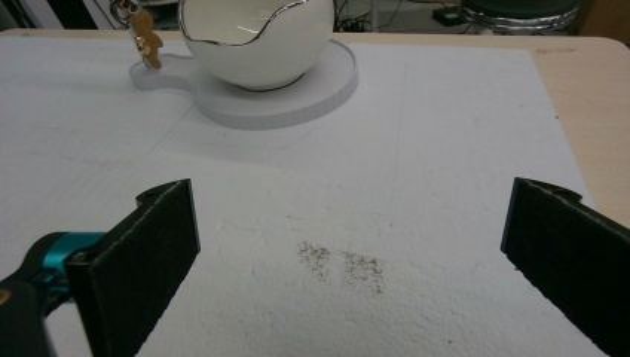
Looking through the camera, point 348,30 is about 193 cm away.
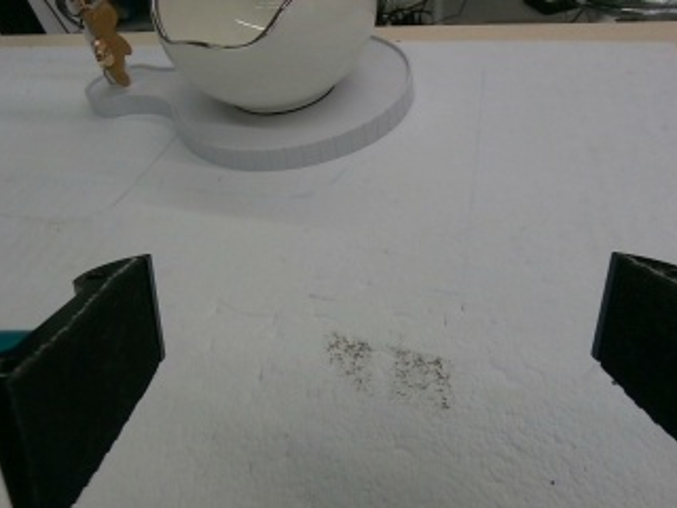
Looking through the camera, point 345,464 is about 16 cm away.
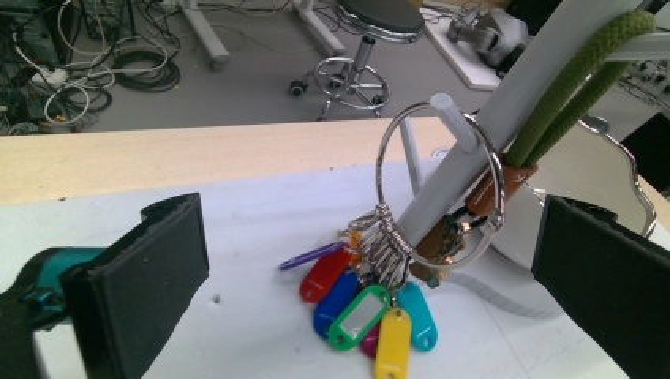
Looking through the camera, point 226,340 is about 20 cm away.
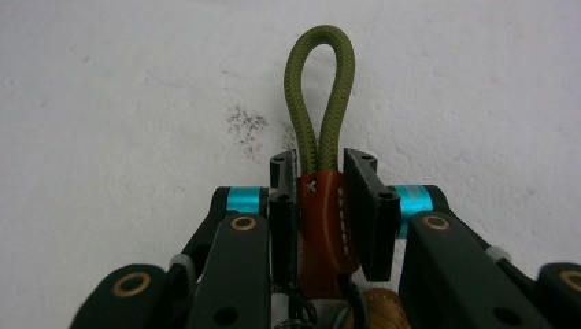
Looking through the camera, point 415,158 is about 12 cm away.
